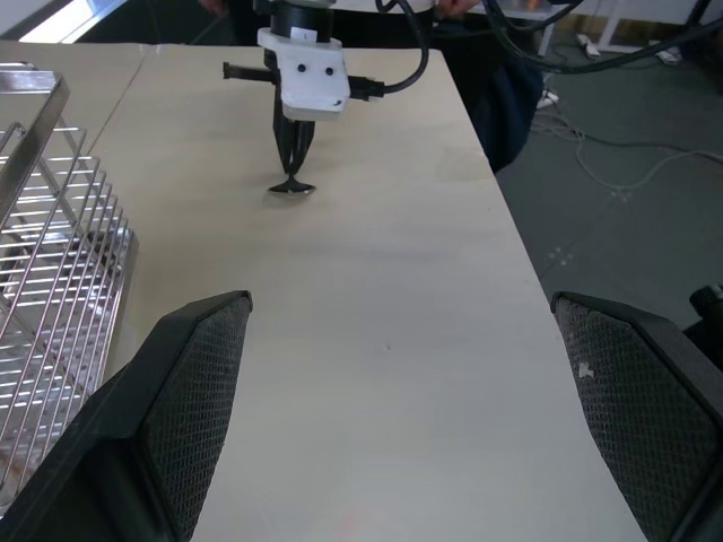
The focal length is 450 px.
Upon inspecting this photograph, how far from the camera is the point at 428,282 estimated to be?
33.0 cm

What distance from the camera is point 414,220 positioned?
37.5 centimetres

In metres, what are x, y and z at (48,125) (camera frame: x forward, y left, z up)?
(0.213, 0.151, 0.072)

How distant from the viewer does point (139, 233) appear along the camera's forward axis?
34.6 centimetres

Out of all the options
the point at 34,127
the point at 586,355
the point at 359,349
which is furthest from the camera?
the point at 359,349

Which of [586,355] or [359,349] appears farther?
[359,349]

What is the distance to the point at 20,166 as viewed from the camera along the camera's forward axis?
19.0cm

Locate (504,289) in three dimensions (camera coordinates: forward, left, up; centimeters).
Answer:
(33.0, -10.6, -1.1)

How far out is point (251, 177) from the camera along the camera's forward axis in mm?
398

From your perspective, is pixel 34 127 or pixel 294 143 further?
pixel 294 143

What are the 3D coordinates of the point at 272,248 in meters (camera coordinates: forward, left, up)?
(0.344, 0.067, 0.019)

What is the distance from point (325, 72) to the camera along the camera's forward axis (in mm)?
311

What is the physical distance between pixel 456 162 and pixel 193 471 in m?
0.411

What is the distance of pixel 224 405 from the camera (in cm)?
8.5

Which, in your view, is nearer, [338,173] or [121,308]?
[121,308]

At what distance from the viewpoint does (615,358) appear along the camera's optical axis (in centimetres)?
7.8

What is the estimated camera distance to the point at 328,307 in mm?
309

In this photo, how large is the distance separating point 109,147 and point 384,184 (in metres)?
0.263

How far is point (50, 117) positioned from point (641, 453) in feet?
0.875

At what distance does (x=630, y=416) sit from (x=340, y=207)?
322 millimetres

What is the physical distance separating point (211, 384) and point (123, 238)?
0.895ft

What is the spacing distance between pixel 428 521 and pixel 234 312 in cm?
18.4

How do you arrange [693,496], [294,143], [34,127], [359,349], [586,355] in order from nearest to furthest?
[693,496], [586,355], [34,127], [359,349], [294,143]
